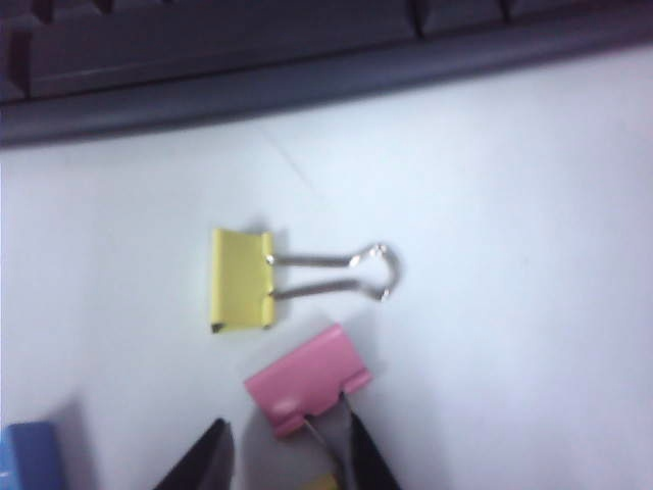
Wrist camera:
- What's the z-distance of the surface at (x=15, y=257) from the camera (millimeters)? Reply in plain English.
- The surface at (x=15, y=257) appears at a camera distance of 126 mm.
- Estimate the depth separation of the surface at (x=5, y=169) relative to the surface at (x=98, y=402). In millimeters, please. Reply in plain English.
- Depth-wise, the surface at (x=5, y=169) exceeds the surface at (x=98, y=402) by 27 mm.
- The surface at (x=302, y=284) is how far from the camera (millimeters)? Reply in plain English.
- The range from the camera to the surface at (x=302, y=284) is 114 mm.
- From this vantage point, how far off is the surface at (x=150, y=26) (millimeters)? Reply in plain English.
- The distance from the camera to the surface at (x=150, y=26) is 121 mm.
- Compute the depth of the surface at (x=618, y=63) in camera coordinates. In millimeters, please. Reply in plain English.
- From where the picture was taken, the surface at (x=618, y=63) is about 126 mm away.
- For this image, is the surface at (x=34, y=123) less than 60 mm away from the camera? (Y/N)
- N
